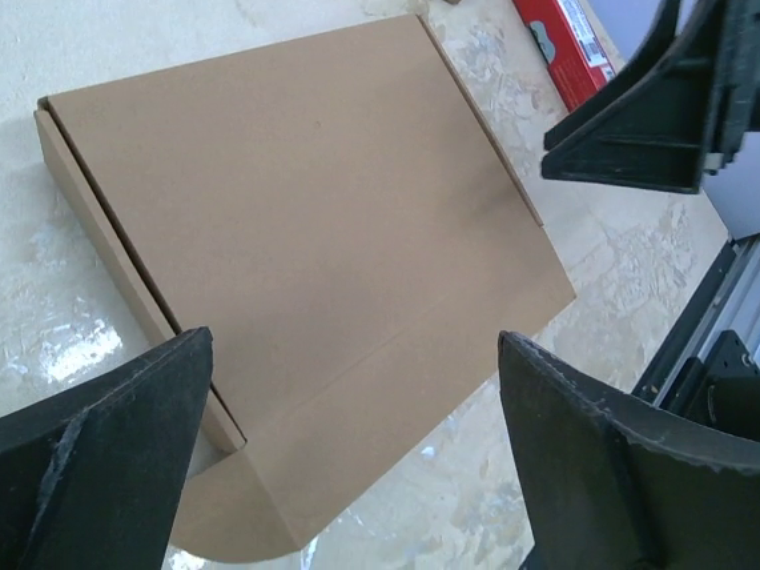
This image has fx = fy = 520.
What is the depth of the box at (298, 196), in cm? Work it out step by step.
True span ≈ 24.1 cm
Edge pixels: (250, 50), (389, 467)
Span in pixels = √((389 − 250)² + (467 − 50)²) = 440 px
Distance from the camera = focal length × true span / span in pixels = 520 × 24.1 / 440 = 28.5 cm
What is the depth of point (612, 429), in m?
0.080
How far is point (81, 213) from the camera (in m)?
0.257
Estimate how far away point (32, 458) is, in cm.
7.0
